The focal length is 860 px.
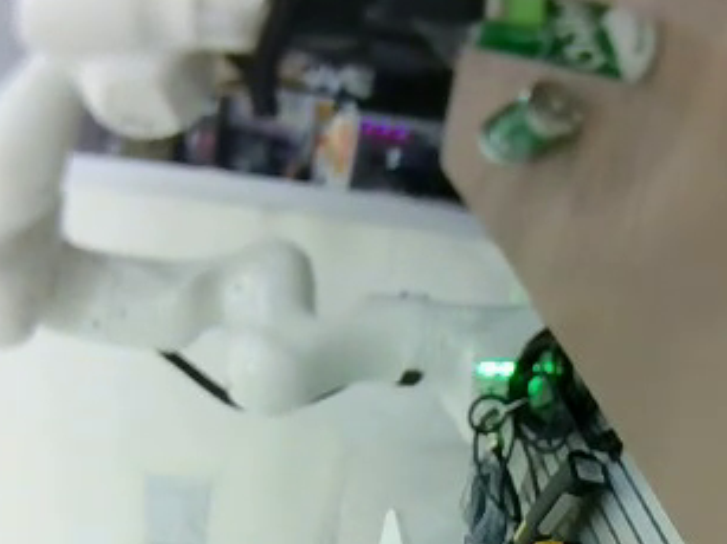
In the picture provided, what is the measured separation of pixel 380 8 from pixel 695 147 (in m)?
0.216

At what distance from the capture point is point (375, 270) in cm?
210.4

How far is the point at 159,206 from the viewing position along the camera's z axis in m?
1.987

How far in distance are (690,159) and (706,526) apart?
0.225 m

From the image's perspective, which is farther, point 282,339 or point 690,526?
point 282,339

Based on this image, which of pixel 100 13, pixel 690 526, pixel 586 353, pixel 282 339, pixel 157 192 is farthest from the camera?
pixel 157 192

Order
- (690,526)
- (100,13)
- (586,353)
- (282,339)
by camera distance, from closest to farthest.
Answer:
1. (690,526)
2. (100,13)
3. (586,353)
4. (282,339)

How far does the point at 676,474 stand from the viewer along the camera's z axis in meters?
0.468

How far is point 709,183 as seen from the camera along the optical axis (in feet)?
1.586

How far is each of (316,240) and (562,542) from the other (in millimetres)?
1270

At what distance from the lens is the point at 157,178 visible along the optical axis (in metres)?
1.969

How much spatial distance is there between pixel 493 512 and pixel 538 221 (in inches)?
21.99

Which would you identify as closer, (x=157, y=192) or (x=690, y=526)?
(x=690, y=526)

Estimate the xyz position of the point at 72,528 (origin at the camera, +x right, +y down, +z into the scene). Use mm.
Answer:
(-783, 659, 2128)

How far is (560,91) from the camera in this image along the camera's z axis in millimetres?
748

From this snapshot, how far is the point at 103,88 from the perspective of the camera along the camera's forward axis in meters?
0.577

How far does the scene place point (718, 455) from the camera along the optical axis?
426 mm

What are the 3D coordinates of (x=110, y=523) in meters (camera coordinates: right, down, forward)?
(-0.676, 0.646, 2.136)

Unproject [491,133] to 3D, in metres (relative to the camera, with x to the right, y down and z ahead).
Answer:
(0.116, -0.129, 0.783)

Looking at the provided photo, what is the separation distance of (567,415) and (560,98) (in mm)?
390

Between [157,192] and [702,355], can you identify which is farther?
[157,192]

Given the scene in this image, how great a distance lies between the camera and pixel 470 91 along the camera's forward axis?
3.572 feet

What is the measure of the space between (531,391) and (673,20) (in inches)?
22.09
